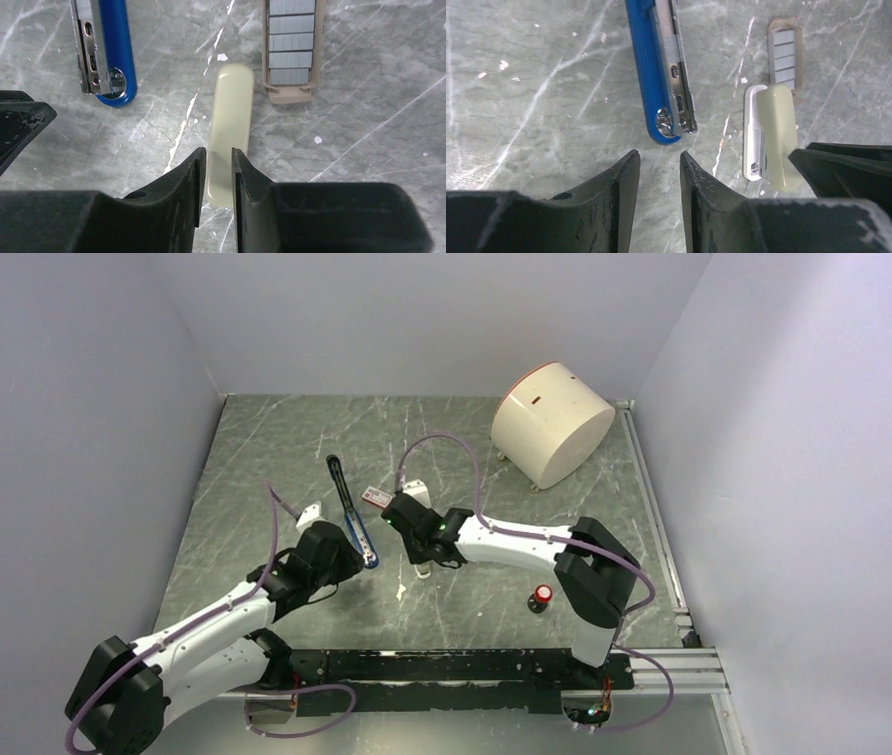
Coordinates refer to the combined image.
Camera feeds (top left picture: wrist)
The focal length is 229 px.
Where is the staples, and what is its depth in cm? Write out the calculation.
Location: (292, 42)
Endpoints: (269, 43), (313, 41)
Size in the image = sqrt((313 - 269)^2 + (43 - 41)^2) = 44 px
Physical size: about 3.5 cm
Depth = focal length * physical size / size in the image = 229 * 3.5 / 44 = 18.2 cm
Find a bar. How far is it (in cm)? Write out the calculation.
Location: (229, 121)
Endpoints: (220, 206), (237, 63)
Size in the image = sqrt((237 - 220)^2 + (206 - 63)^2) = 144 px
Physical size: about 10.3 cm
Depth = focal length * physical size / size in the image = 229 * 10.3 / 144 = 16.4 cm
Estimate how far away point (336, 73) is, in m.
0.191
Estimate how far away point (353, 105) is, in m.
0.197
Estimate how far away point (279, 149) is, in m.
0.210
